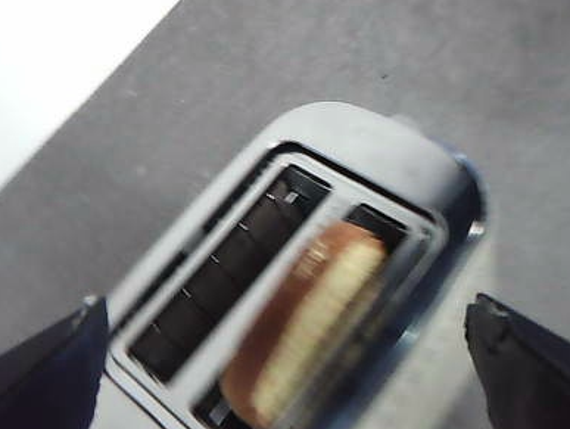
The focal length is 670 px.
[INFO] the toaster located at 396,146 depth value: 376 millimetres.
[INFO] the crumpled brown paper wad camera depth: Can't see any crumpled brown paper wad.
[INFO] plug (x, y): Can't see any plug.
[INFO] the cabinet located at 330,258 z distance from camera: Not in this picture.
